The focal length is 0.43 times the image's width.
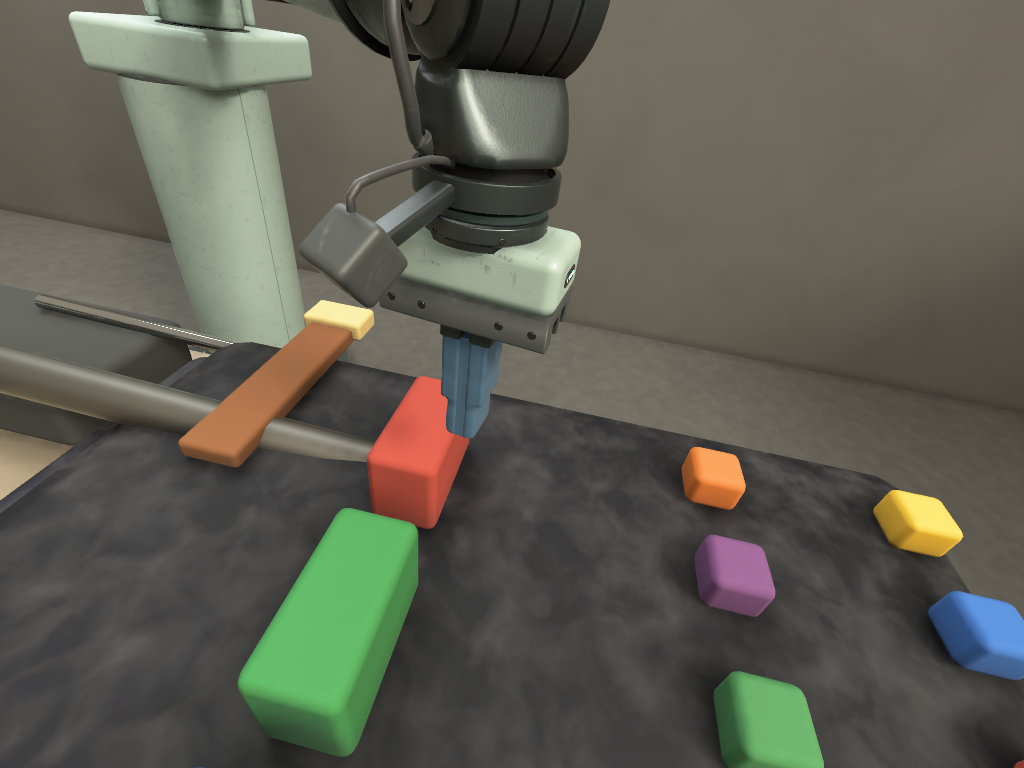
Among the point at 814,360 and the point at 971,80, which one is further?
the point at 814,360

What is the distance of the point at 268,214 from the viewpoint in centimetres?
110.7

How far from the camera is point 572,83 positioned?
145.3 cm

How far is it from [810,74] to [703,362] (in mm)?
943

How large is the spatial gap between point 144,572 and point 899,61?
1934 millimetres

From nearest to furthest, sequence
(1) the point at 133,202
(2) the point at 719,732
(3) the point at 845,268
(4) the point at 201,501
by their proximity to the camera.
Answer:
(2) the point at 719,732
(4) the point at 201,501
(3) the point at 845,268
(1) the point at 133,202

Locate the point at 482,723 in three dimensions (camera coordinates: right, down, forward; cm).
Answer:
(-1.9, 22.1, 30.3)

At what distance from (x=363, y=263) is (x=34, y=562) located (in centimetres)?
40.5

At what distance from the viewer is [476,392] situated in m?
0.277

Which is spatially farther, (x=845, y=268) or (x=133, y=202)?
(x=133, y=202)

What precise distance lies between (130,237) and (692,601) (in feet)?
8.691

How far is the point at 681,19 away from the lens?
1316 mm

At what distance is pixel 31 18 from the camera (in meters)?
1.641

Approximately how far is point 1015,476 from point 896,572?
163.8 centimetres

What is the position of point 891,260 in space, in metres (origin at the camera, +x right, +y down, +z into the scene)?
(1.284, -0.418, 1.574)

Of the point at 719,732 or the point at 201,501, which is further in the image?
the point at 201,501

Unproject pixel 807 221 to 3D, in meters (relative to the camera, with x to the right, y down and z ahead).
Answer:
(0.987, -0.543, 1.553)

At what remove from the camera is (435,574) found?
1.246 ft

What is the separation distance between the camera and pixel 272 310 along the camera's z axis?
1.223 metres

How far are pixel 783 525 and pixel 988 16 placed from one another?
64.06 inches

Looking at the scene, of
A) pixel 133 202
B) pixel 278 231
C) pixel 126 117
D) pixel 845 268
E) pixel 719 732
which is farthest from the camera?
pixel 133 202

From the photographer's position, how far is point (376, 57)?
151.2cm

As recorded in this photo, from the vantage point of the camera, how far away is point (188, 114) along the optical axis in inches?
36.02
